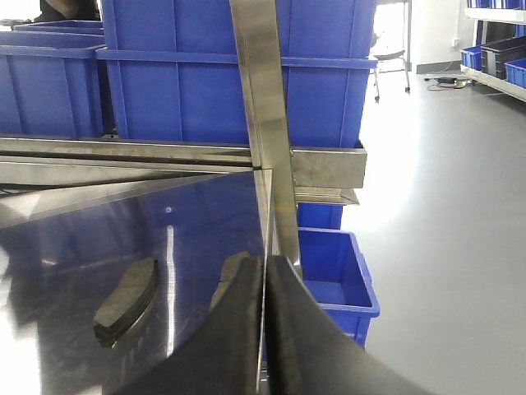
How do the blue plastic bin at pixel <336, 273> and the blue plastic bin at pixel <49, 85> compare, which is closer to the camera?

blue plastic bin at pixel <49, 85>

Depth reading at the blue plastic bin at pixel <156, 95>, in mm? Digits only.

726

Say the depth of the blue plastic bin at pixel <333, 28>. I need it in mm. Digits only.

674

